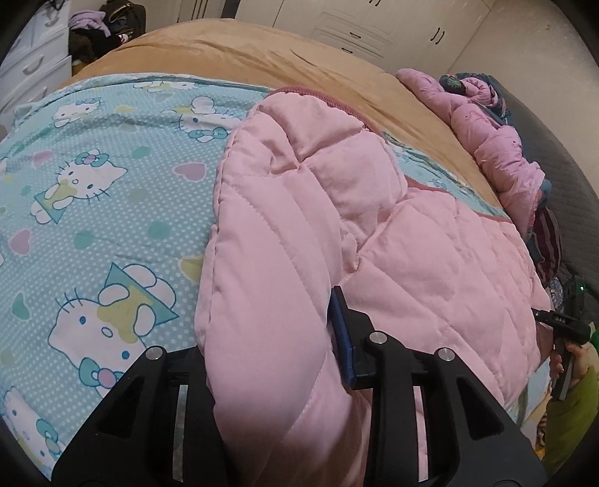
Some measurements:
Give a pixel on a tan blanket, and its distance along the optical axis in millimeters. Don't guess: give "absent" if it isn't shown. 300,64, 553 millimetres
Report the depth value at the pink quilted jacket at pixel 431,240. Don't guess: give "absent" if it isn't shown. Somewhere near 139 millimetres.
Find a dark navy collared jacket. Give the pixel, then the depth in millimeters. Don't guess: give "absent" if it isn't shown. absent
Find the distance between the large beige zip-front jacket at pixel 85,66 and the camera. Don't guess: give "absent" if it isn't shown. absent
